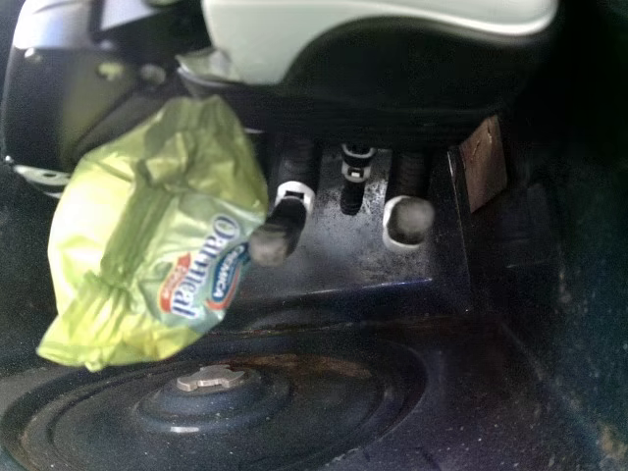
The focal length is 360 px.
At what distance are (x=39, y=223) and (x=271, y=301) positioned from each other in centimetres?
23.0

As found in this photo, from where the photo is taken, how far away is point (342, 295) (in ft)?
1.068

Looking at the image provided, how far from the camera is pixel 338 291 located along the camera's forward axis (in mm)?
330

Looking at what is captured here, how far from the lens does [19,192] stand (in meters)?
0.208

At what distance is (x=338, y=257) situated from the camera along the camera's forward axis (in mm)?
337

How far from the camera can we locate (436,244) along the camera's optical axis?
28.8 cm

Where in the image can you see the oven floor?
(304,392)

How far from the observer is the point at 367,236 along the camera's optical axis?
0.327 m

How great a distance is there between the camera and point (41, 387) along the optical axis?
0.531 ft

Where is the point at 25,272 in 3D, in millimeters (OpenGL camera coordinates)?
(-233, -47, -211)

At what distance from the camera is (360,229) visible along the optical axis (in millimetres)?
331

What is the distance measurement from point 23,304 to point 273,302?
0.233 metres

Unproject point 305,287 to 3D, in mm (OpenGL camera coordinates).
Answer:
(-22, -73, -346)
